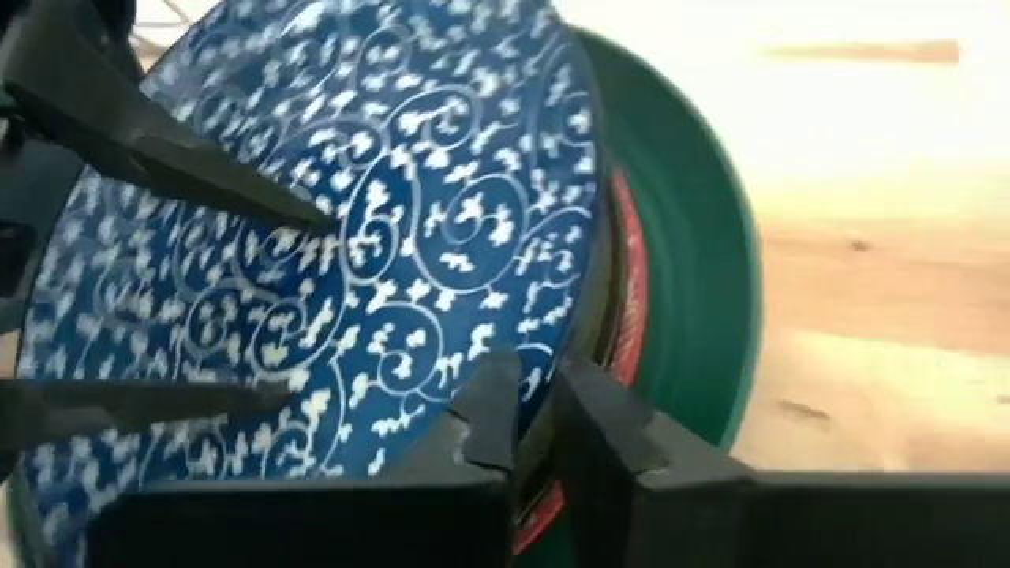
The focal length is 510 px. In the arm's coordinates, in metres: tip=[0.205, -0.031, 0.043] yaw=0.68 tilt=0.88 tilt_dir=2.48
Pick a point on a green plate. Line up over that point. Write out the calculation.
Green plate: pixel (703, 330)
Spot straight below the gripper: (583, 425)
Gap right in the picture ≈ 0.036 m
Gap up in the picture ≈ 0.016 m
Picture right, in the arm's axes = (cos(yaw), sin(yaw)) = (cos(0.68), sin(0.68)) = (0.778, 0.629)
Picture up, in the arm's axes = (-sin(yaw), cos(yaw)) = (-0.629, 0.778)
Move = gap right · picture right + gap up · picture up = 0.036 · (0.778, 0.629) + 0.016 · (-0.629, 0.778) = (0.018, 0.035) m
Target = tip + move = (0.205, -0.031) + (0.018, 0.035) = (0.223, 0.004) m
Distance to move = √(0.018² + 0.035²) = 0.039 m
Lined up already (within 0.02 m)? 0.039 ≥ 0.02, so no
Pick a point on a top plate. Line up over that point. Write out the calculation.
Top plate: pixel (169, 270)
Spot straight below the gripper: (583, 425)
Gap right in the picture ≈ -0.128 m
Gap up in the picture ≈ 0.047 m
Picture right, in the arm's axes = (cos(yaw), sin(yaw)) = (cos(0.68), sin(0.68)) = (0.778, 0.629)
Picture up, in the arm's axes = (-sin(yaw), cos(yaw)) = (-0.629, 0.778)
Move = gap right · picture right + gap up · picture up = -0.128 · (0.778, 0.629) + 0.047 · (-0.629, 0.778) = (-0.129, -0.044) m
Target = tip + move = (0.205, -0.031) + (-0.129, -0.044) = (0.076, -0.075) m
Distance to move = √((-0.129)² + (-0.044)²) = 0.136 m
Lined up already (within 0.02 m)? 0.136 ≥ 0.02, so no
